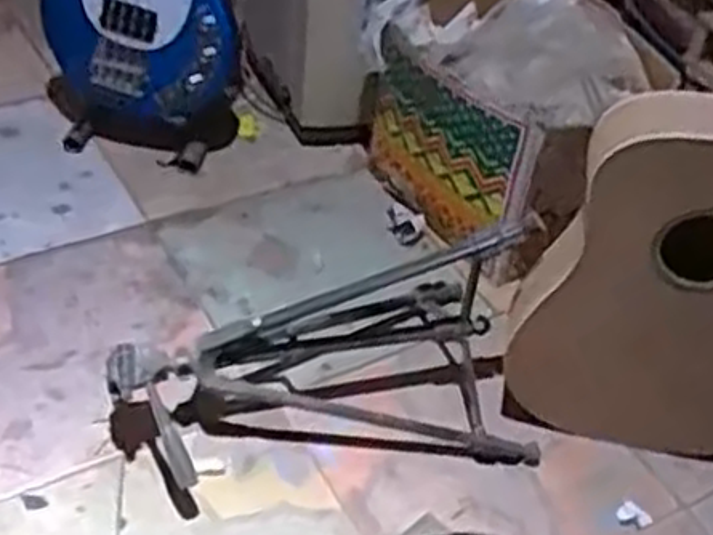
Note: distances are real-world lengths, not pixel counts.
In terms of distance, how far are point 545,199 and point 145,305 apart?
1.945 ft

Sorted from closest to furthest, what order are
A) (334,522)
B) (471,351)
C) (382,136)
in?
1. (334,522)
2. (471,351)
3. (382,136)

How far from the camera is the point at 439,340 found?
141.2 cm

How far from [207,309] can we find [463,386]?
1.289ft

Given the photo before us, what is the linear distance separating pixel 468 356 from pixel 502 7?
559mm

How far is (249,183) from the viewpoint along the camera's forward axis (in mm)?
1735

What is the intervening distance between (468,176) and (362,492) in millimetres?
509

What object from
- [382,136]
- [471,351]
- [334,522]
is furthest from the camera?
[382,136]

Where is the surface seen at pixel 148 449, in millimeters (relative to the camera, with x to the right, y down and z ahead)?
(-268, 234, 1343)

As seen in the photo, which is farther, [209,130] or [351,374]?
[209,130]

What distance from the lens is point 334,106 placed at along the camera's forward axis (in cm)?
174.4

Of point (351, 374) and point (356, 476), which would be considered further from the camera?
point (351, 374)

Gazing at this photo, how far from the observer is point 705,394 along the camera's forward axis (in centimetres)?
129.0

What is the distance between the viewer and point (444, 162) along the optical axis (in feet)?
5.095

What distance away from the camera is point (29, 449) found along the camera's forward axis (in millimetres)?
1324

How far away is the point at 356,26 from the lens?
1.638m

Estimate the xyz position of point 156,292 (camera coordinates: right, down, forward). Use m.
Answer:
(-0.291, 0.036, 1.522)

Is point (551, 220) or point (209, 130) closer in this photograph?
point (551, 220)

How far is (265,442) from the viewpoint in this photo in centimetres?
137.7

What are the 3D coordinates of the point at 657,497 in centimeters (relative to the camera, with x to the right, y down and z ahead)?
(39.0, 29.8, 132.1)

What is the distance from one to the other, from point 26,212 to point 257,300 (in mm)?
408

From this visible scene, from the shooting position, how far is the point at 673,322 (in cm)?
123.5

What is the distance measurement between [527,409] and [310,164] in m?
0.608
